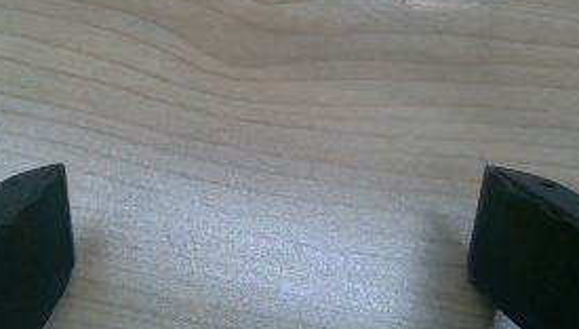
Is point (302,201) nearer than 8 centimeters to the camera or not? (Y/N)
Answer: N
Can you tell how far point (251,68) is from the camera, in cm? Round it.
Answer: approximately 12 centimeters
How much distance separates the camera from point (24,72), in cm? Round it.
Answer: approximately 12 centimeters
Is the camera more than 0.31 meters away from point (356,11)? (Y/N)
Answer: N
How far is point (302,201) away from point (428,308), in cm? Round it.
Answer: approximately 4 centimeters
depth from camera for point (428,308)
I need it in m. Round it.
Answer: approximately 0.10 meters
